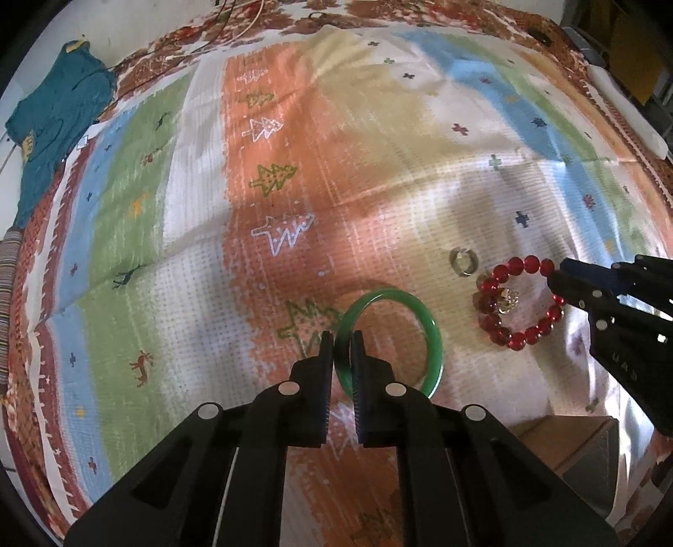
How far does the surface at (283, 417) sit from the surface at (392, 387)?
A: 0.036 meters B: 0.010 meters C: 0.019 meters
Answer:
A
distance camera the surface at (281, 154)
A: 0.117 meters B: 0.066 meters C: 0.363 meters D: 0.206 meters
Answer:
D
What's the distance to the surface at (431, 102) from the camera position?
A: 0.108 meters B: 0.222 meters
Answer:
B
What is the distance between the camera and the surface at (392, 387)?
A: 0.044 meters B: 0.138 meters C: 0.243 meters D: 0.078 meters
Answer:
D
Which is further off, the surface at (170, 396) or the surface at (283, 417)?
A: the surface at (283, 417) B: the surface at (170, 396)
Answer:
B
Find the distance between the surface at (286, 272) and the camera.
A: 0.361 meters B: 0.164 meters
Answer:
B
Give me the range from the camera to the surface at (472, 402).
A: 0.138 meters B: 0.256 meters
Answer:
A
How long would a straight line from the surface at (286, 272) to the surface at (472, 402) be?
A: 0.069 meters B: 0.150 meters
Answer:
B
